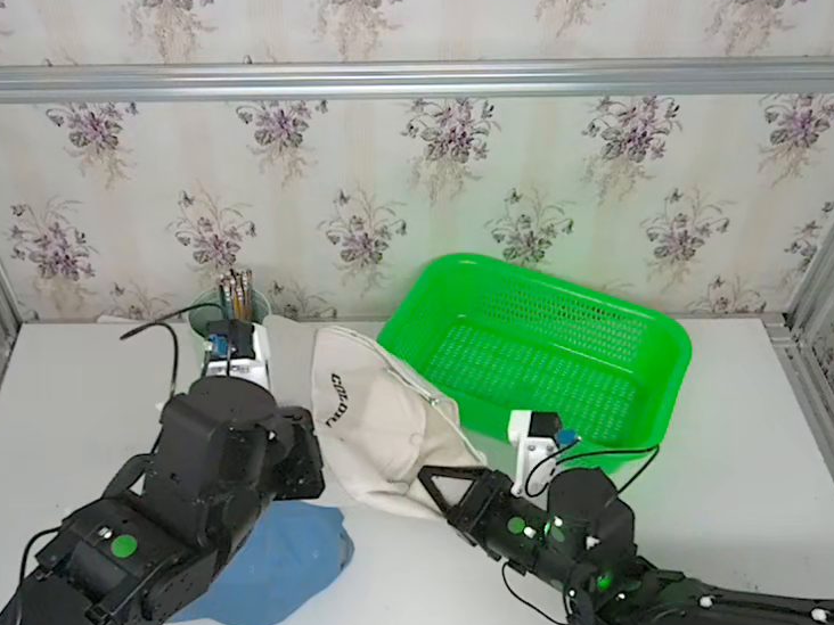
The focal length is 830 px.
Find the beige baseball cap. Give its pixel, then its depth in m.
(379, 426), 0.860 m
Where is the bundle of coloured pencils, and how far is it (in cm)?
(236, 288), 102.2 cm
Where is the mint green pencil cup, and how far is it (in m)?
(220, 335), 0.604 m
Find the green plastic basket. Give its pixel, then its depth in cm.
(610, 377), 115.9 cm
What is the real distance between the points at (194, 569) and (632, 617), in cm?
35.2
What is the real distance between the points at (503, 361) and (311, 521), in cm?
41.6
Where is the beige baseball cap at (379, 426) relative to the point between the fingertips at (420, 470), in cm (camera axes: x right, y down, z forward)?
-4.1, -4.4, 2.2
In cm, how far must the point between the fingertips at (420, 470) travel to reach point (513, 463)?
10.2
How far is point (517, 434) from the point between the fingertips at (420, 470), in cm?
10.6
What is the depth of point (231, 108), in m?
1.024
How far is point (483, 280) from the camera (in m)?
1.172
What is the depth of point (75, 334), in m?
1.226
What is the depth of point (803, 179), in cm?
110.1
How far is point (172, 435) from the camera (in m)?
0.511
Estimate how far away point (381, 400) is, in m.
0.864
